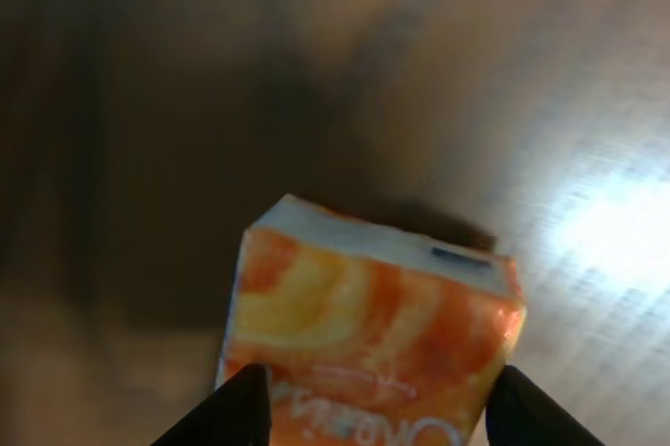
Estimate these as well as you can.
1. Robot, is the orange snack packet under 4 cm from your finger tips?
Yes.
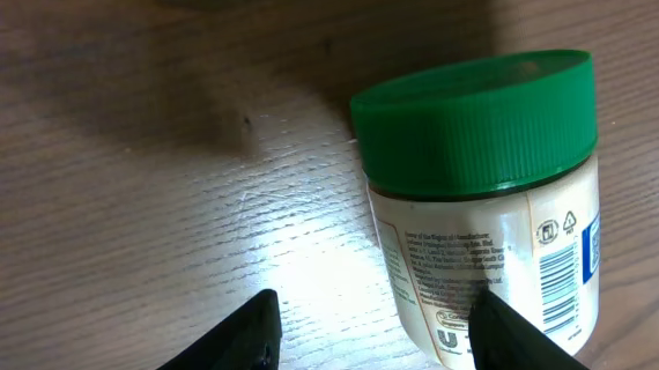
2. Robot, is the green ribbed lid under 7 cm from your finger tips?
Yes.
